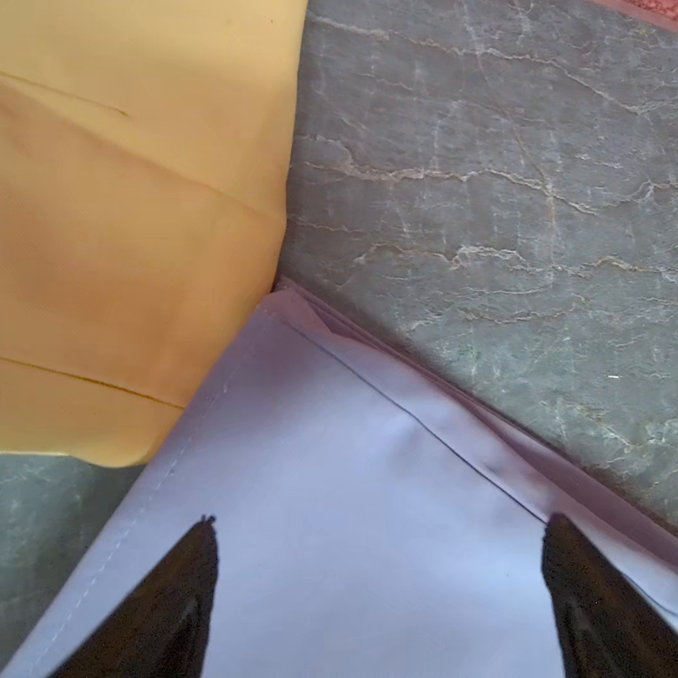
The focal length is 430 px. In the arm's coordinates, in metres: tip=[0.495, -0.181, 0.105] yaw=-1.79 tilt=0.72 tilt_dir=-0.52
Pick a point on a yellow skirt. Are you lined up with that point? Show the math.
Yellow skirt: pixel (33, 79)
Spot straight below the gripper: (329, 484)
Gap right in the image ≈ -0.112 m
Gap up in the image ≈ 0.137 m
Image right, in the arm's axes = (cos(yaw), sin(yaw)) = (cos(-1.79), sin(-1.79)) = (-0.217, -0.976)
Image up, in the arm's axes = (-sin(yaw), cos(yaw)) = (0.976, -0.217)
Move = gap right · image right + gap up · image up = -0.112 · (-0.217, -0.976) + 0.137 · (0.976, -0.217) = (0.158, 0.080) m
Target = tip + move = (0.495, -0.181) + (0.158, 0.080) = (0.653, -0.101) m
Distance to move = √(0.158² + 0.080²) = 0.177 m
Lined up (within 0.02 m)? 0.177 ≥ 0.02, so no
